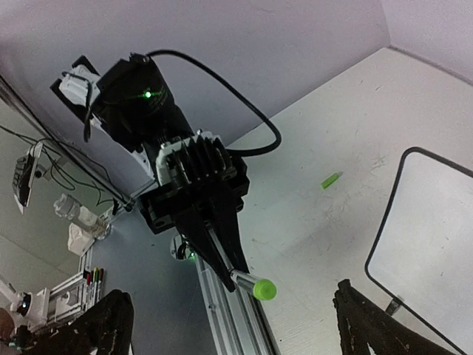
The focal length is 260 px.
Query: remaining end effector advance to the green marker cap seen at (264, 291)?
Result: 4.8cm
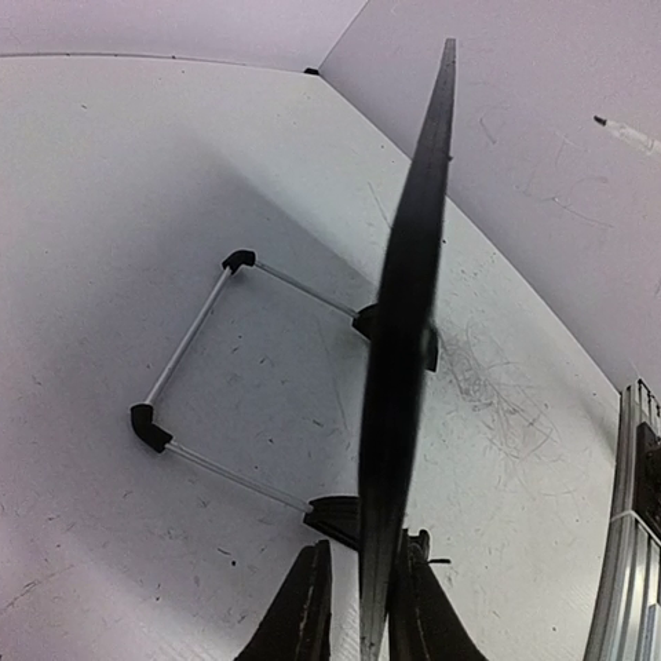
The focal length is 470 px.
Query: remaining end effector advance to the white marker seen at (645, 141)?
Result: 16.5cm
